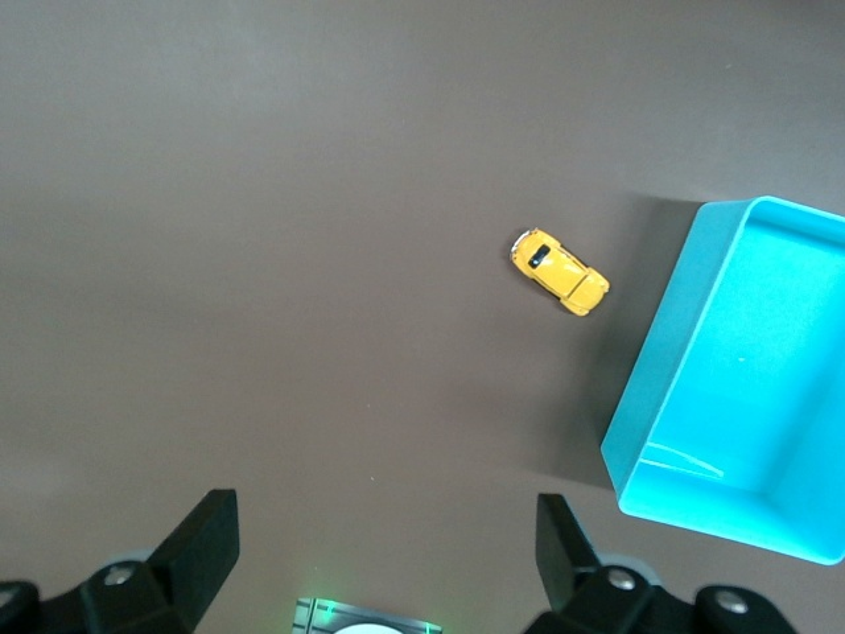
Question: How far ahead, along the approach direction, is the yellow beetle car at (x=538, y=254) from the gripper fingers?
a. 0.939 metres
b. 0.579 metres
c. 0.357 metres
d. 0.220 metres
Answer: c. 0.357 metres

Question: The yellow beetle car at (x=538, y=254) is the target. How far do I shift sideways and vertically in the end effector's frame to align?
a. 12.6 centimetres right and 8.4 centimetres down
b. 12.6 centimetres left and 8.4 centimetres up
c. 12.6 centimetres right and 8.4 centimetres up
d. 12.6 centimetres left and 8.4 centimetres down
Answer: c. 12.6 centimetres right and 8.4 centimetres up

